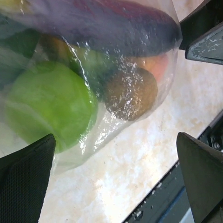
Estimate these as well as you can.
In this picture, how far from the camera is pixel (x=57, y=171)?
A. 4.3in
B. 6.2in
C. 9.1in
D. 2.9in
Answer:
C
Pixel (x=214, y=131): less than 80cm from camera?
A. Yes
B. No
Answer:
A
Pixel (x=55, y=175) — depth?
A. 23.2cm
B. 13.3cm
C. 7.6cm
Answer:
A
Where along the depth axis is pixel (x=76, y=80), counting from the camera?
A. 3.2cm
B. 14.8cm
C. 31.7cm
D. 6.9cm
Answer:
B
